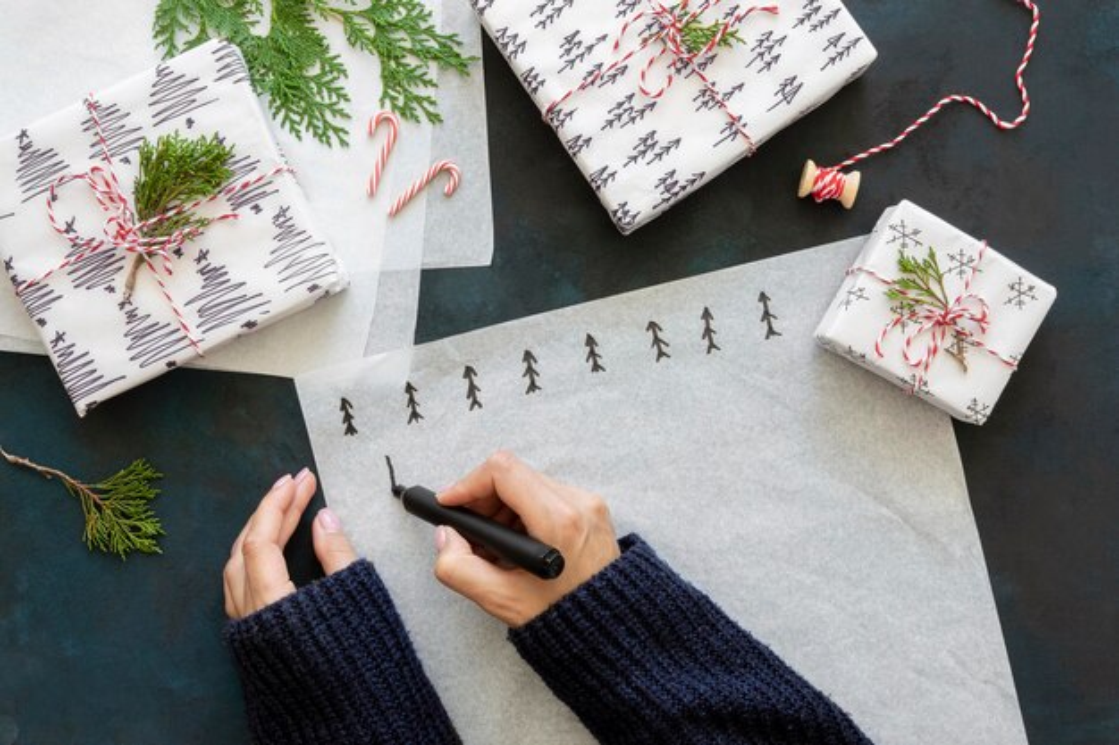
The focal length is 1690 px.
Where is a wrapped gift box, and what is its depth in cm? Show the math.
Pixel: (960, 315)
Edge pixels: (848, 276), (1025, 351)
Span in the image = √((1025 - 848)² + (351 - 276)²) = 192 px
Actual span ≈ 13.0 cm
Distance = focal length × actual span / span in the image = 1690 × 13.0 / 192 = 114.4 cm
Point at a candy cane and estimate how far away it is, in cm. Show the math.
Pixel: (385, 145)
Edge pixels: (372, 195), (388, 111)
Span in the image = √((388 - 372)² + (195 - 111)²) = 86 px
Actual span ≈ 6.0 cm
Distance = focal length × actual span / span in the image = 1690 × 6.0 / 86 = 117.9 cm
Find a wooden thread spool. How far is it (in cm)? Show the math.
Pixel: (828, 184)
Edge pixels: (801, 177), (857, 192)
Span in the image = √((857 - 801)² + (192 - 177)²) = 58 px
Actual span ≈ 3.9 cm
Distance = focal length × actual span / span in the image = 1690 × 3.9 / 58 = 113.6 cm
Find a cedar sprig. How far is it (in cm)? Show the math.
Pixel: (176, 184)
Edge pixels: (126, 295), (204, 136)
Span in the image = √((204 - 126)² + (295 - 136)²) = 177 px
Actual span ≈ 11.9 cm
Distance = focal length × actual span / span in the image = 1690 × 11.9 / 177 = 113.6 cm
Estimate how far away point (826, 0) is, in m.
1.143
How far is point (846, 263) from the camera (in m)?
1.177
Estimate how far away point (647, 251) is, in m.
1.181
